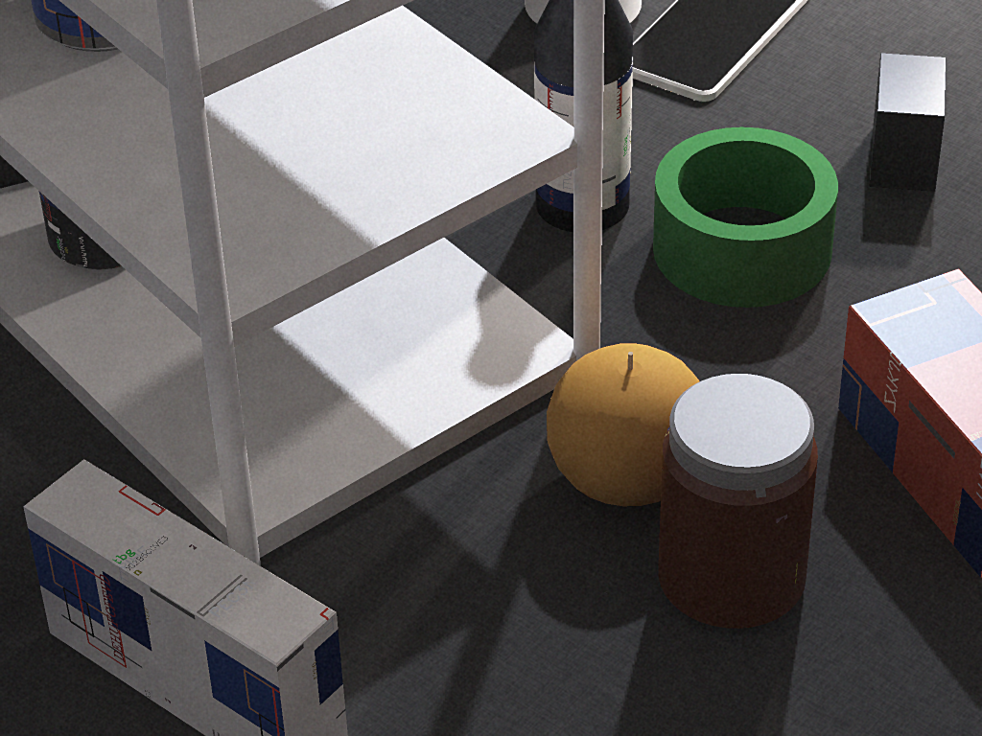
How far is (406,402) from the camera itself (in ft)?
4.274

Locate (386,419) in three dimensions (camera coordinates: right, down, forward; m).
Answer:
(-0.054, 0.027, 1.293)

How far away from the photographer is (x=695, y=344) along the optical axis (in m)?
1.354

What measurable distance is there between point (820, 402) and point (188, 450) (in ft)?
1.092

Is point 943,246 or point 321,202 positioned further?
point 943,246

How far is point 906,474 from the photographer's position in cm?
126.3

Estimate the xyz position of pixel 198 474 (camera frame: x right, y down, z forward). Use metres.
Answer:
(-0.148, 0.054, 1.266)

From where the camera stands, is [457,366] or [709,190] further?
[709,190]

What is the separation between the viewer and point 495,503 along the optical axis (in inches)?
49.92

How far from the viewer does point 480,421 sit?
130.3 cm

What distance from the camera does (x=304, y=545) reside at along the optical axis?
124.9 cm

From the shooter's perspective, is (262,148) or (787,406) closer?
(787,406)

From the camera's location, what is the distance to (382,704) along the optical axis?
1.172 metres

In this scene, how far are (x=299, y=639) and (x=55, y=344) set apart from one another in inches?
12.84

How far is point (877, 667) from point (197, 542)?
1.075ft

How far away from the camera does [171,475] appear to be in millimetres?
1268

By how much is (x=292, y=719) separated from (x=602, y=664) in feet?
0.537

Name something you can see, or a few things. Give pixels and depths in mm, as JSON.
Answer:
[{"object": "jar", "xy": [736, 500], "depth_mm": 1138}, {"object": "block", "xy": [908, 122], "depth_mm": 1416}]
